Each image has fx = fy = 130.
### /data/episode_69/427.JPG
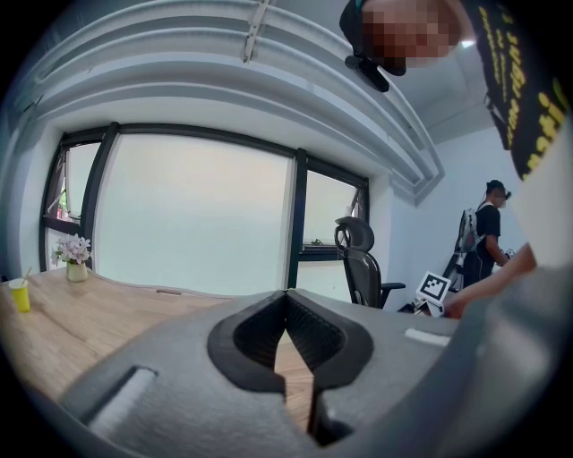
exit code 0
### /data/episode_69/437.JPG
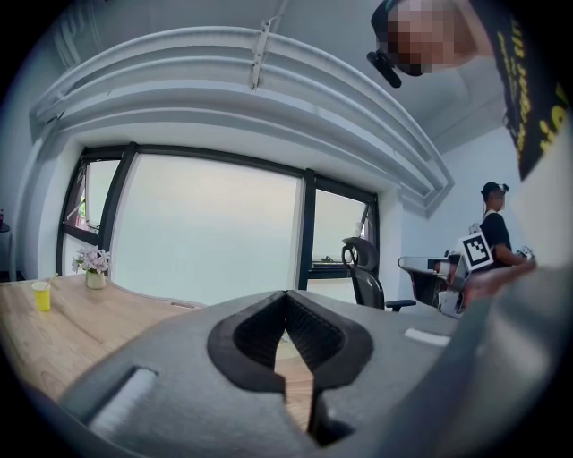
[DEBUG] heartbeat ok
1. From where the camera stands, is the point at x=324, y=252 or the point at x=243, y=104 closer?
the point at x=243, y=104
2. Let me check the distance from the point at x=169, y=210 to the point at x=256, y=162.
79.8 centimeters
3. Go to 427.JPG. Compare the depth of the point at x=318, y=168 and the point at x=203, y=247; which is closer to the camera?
the point at x=203, y=247
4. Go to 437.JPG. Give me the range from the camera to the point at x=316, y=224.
124.5 centimeters
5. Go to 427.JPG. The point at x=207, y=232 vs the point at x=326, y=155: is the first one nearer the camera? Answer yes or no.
yes
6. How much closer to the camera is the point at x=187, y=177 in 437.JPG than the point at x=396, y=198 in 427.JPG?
34.5 centimeters
